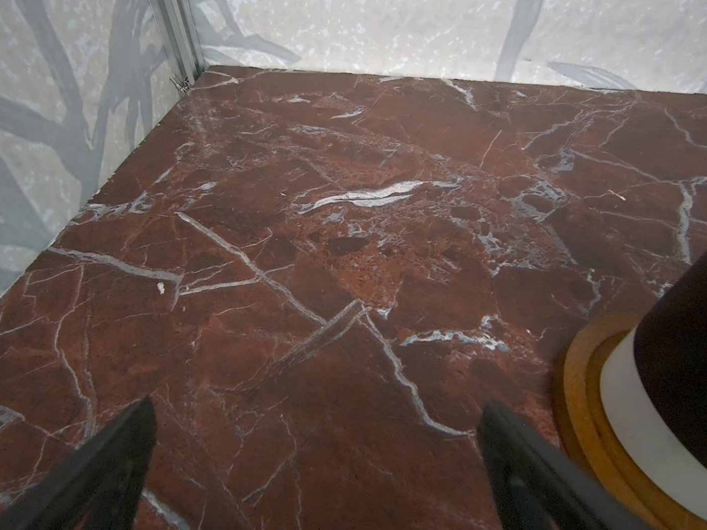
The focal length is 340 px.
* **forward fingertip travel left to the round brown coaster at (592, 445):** 2.6 centimeters
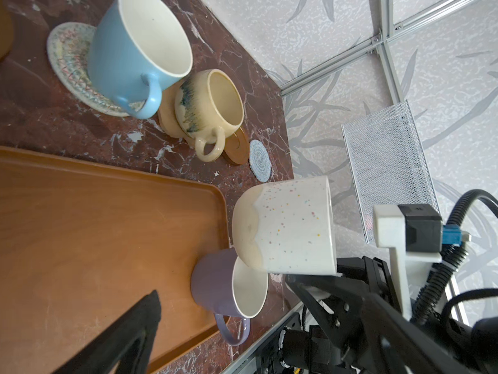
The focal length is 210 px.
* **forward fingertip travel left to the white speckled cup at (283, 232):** 8.3 centimeters
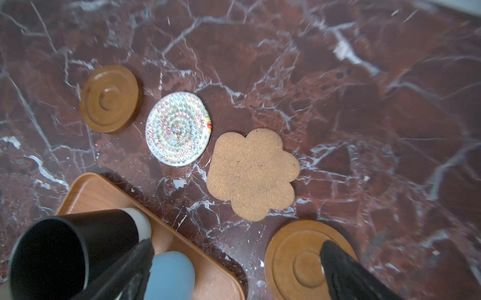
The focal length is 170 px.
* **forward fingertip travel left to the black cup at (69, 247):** 7.3 centimeters
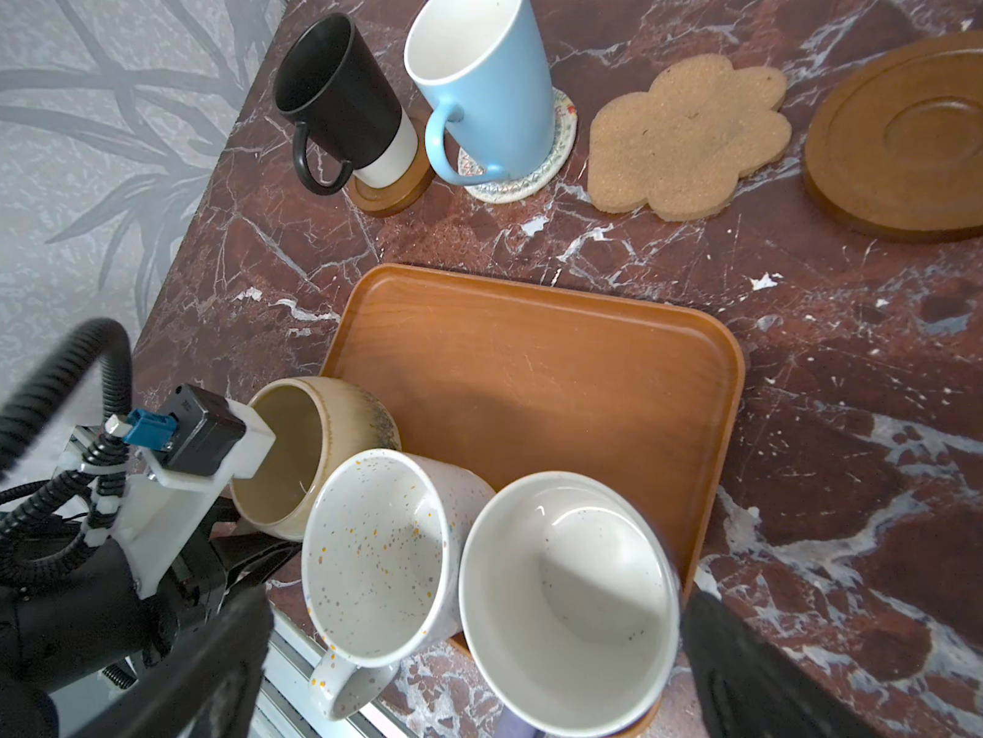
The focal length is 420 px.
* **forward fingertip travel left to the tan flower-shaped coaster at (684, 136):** 25.2 centimeters
